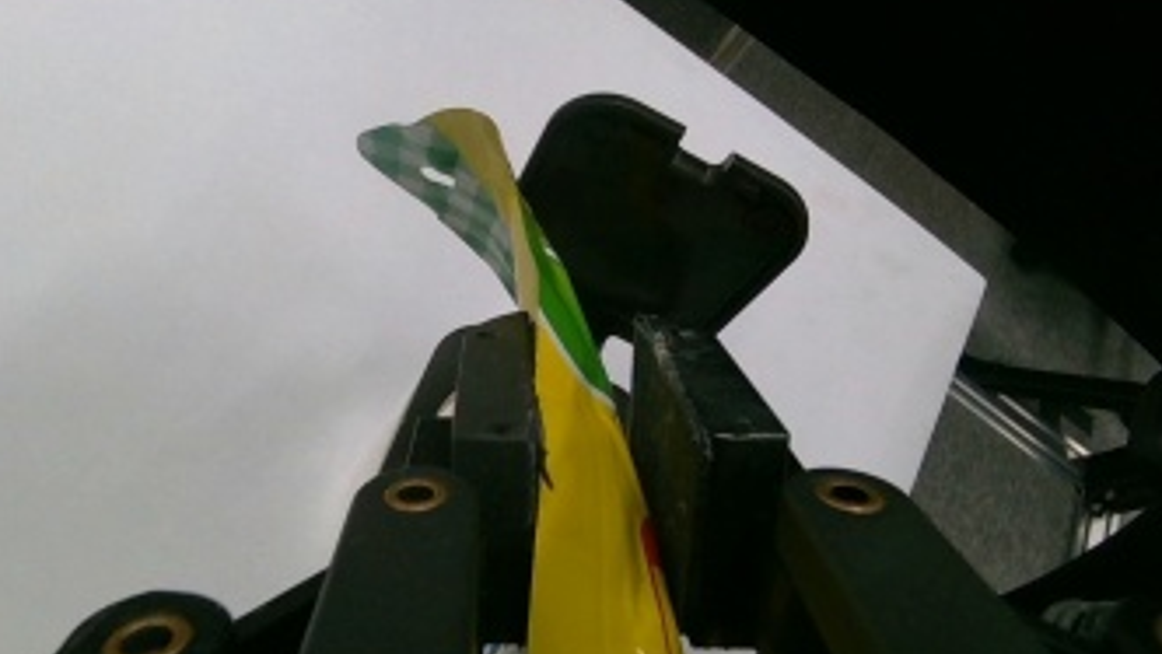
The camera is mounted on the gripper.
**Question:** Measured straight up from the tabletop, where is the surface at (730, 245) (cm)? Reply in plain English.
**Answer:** Relative to the tabletop, the height of the surface at (730, 245) is 13.9 centimetres.

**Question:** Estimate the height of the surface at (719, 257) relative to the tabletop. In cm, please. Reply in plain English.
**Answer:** Measured up from the tabletop, the surface at (719, 257) is at 13.4 centimetres.

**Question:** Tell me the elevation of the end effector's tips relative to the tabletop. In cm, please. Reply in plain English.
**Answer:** The fingertips are 18.5 centimetres off the tabletop.

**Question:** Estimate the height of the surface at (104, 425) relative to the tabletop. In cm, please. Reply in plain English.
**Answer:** The surface at (104, 425) is 0.0 centimetres above the tabletop.

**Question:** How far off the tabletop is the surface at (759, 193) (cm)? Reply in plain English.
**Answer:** The surface at (759, 193) is 15.5 centimetres above the tabletop.

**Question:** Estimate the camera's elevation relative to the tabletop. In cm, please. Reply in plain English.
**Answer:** The lens's height over the tabletop is 28.3 centimetres.

